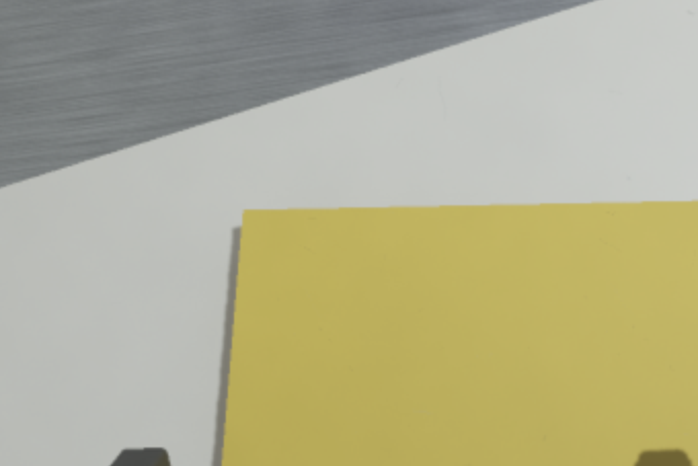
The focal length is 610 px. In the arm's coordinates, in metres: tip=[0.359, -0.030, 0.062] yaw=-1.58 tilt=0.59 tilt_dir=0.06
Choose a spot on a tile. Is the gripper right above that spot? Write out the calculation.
Tile: at (475, 436)
Where the gripper would land: (443, 460)
Gap right in the picture ≈ 0.007 m
Gap up in the picture ≈ 0.004 m
Picture right, in the arm's axes = (cos(yaw), sin(yaw)) = (cos(-1.58), sin(-1.58)) = (-0.009, -1.000)
Picture up, in the arm's axes = (-sin(yaw), cos(yaw)) = (1.000, -0.009)
Move = gap right * picture right + gap up * picture up = 0.007 * (-0.009, -1.000) + 0.004 * (1.000, -0.009) = (0.004, -0.007) m
New position = tip + move = (0.359, -0.030) + (0.004, -0.007) = (0.363, -0.037) m
Length of the move = sqrt(0.004^2 + (-0.007)^2) = 0.008 m
Lined up (within 0.02 m)? 0.008 < 0.02, so yes
